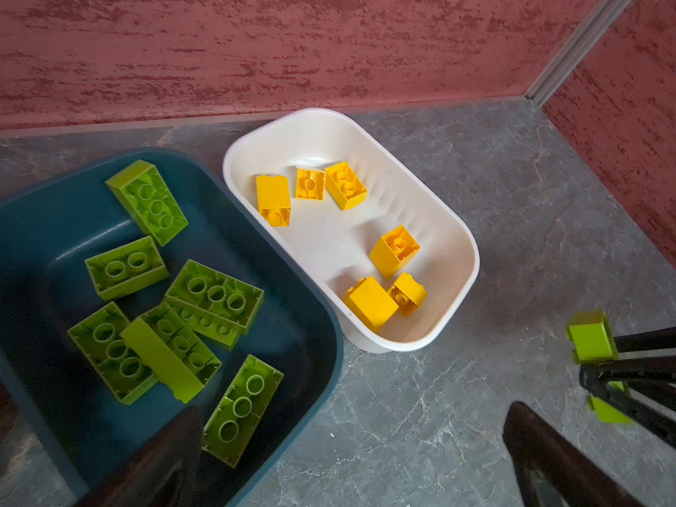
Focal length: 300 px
Input: How far does the camera sit from the surface at (251, 189)? Answer in m. Round it. Format: JSON
Output: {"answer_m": 0.33}
Input: Please determine whether the surface at (587, 140) is closer to the camera than the surface at (328, 369). Format: JSON
Output: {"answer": false}
Input: Tell me the distance between the camera and the teal tub at pixel (332, 343). Answer in m. Round it. Format: JSON
Output: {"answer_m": 0.24}
Input: Point to the white tub. Format: JSON
Output: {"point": [464, 240]}
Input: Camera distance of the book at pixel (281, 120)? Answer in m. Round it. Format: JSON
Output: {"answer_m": null}
